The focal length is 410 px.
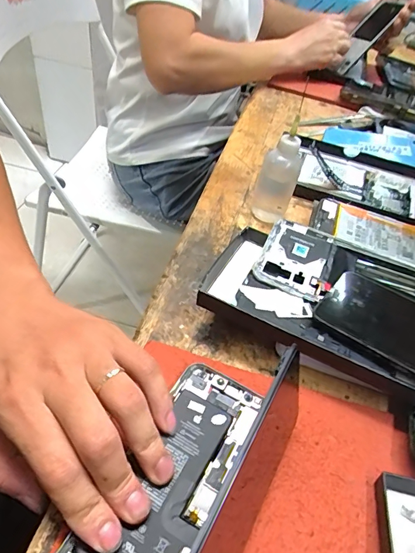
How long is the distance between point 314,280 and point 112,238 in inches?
46.45

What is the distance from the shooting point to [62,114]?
1416mm

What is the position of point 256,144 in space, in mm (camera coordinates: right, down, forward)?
(66, -176, 544)

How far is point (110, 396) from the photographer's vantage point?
21.8cm

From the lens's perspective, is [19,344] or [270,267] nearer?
[19,344]

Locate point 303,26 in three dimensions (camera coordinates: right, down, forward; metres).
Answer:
(0.151, -0.393, 0.644)

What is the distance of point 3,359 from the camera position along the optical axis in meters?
0.226

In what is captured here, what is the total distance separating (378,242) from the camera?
377 mm

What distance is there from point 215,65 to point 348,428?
1.566 ft

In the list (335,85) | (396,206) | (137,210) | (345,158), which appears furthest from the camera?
(137,210)

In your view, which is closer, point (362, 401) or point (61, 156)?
point (362, 401)

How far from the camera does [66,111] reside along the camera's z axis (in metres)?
1.407

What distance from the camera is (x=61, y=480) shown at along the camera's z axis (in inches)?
7.69

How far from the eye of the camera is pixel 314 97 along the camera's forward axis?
66.4 cm

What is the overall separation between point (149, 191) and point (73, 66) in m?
0.778

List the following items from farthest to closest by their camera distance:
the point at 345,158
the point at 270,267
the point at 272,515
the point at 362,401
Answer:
the point at 345,158 → the point at 270,267 → the point at 362,401 → the point at 272,515

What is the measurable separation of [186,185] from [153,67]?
25.5 cm

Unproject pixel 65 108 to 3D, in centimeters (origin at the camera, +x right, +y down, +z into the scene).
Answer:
(-48.5, -57.5, 140.3)

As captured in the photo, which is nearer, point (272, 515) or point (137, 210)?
point (272, 515)

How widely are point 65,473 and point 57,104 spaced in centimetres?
145.7

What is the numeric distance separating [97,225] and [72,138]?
2.447 feet

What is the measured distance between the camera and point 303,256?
0.343 meters

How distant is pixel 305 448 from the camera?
10.20 inches
